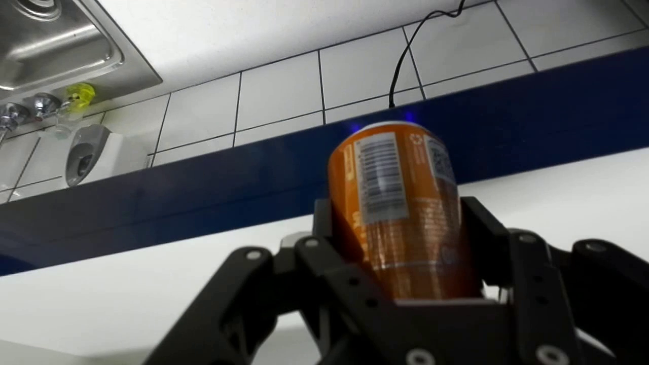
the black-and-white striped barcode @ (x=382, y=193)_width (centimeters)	1.7
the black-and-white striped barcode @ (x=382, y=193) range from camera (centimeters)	13.9
